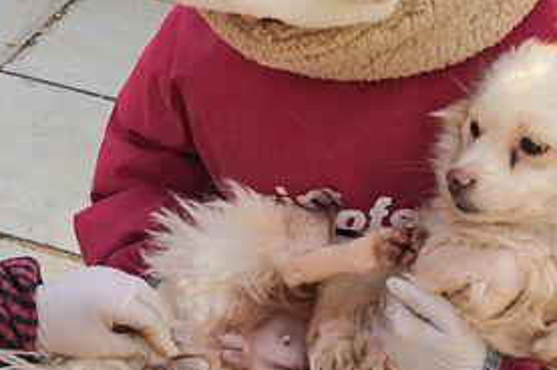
the white latex glove seen at x=103, y=316 camera depth (m) ... 1.24
